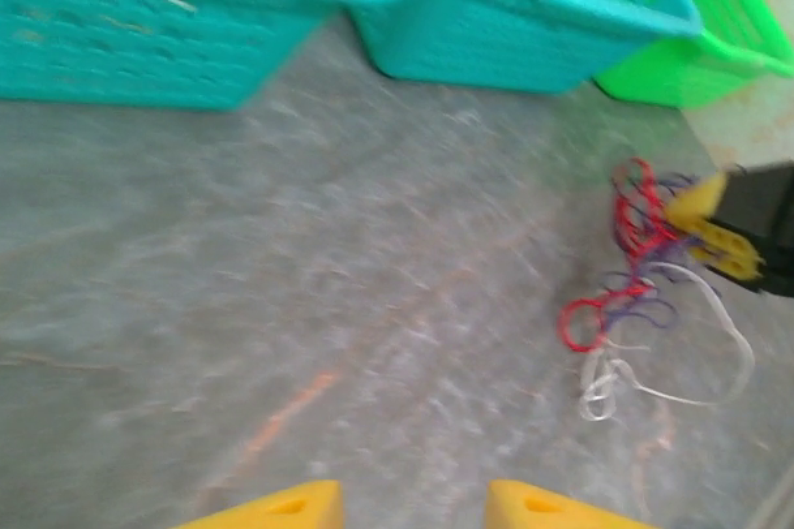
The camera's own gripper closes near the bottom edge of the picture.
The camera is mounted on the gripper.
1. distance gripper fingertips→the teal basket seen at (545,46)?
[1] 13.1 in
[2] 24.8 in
1
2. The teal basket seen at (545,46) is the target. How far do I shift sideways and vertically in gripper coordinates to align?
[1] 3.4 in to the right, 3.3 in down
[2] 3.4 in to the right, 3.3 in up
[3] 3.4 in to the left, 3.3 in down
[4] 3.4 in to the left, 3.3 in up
2
